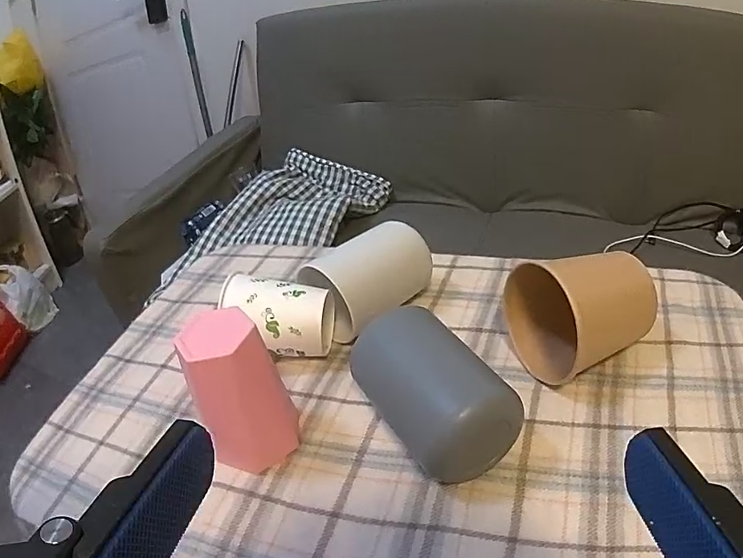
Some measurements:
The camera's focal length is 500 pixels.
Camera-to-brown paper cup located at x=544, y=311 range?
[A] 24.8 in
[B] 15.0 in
[B] 15.0 in
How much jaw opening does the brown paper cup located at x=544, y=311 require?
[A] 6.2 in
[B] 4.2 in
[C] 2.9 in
[C] 2.9 in
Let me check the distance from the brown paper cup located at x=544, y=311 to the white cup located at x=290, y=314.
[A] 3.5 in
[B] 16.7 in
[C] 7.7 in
[C] 7.7 in
